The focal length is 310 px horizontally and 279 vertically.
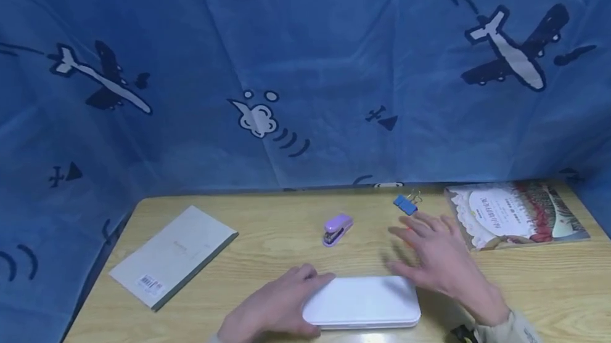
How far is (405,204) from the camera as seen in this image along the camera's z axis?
2.132 feet

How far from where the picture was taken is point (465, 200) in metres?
0.63

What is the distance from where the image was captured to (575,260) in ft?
1.68

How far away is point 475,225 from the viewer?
580mm

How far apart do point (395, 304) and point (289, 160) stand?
35.5 cm

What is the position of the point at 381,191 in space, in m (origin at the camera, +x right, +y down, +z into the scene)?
(0.176, 0.050, 0.703)

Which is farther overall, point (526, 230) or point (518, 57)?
point (526, 230)

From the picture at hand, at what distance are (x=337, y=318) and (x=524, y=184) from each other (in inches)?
20.49

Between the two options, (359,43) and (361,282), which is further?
(361,282)

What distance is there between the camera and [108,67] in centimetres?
51.8

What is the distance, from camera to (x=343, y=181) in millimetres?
664

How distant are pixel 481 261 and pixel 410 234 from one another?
198 millimetres

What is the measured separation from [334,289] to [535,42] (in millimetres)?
494

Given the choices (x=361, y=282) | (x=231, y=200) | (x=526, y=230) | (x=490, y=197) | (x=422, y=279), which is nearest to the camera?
(x=422, y=279)

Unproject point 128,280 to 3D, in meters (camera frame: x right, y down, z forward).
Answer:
(-0.329, 0.229, 0.603)

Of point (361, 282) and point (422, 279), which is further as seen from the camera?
point (361, 282)

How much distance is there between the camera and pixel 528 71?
1.414 feet

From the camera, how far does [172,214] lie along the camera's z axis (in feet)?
2.35

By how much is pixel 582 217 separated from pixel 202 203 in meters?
0.81

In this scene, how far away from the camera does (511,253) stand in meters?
0.54

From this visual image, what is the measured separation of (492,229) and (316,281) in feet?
1.19

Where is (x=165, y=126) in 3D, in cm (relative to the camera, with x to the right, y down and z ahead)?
(-25.1, -9.0, 59.7)

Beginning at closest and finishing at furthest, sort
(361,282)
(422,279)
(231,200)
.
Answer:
(422,279) → (361,282) → (231,200)
